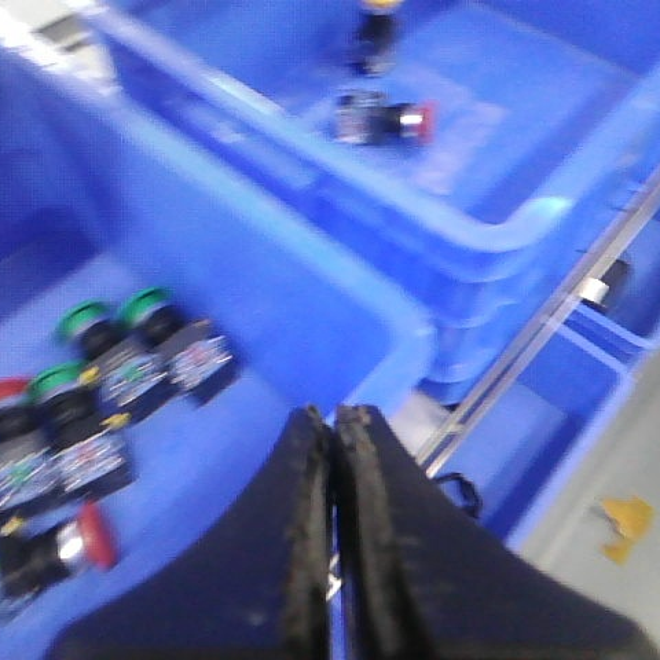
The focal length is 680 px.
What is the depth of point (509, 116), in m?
0.589
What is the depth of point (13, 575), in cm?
33.6
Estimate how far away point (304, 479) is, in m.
0.092
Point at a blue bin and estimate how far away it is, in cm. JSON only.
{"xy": [41, 195], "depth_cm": 46.6}
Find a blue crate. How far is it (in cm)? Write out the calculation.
Pixel: (524, 450)
Endpoints: (484, 501), (602, 350)
Span in pixels = sqrt((602 - 484)^2 + (501 - 350)^2) = 192 px
Real span ≈ 26.4 cm
Distance = focal length * real span / span in pixels = 680 * 26.4 / 192 = 93.5 cm
